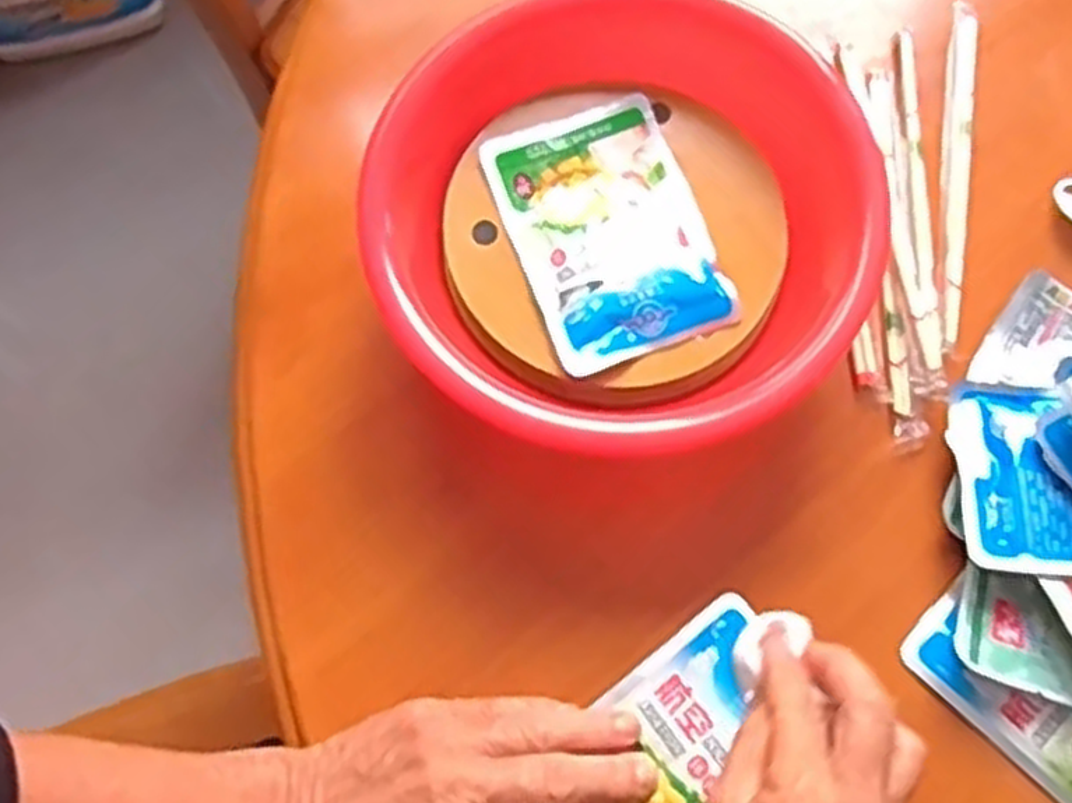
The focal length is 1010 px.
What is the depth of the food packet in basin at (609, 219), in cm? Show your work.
Edges: (564, 117), (659, 351)
Actual size ≈ 12.1 cm
Size in the image = √((659 - 564)² + (351 - 117)²) = 253 px
Depth = focal length · actual size / size in the image = 1010 · 12.1 / 253 = 48.3 cm
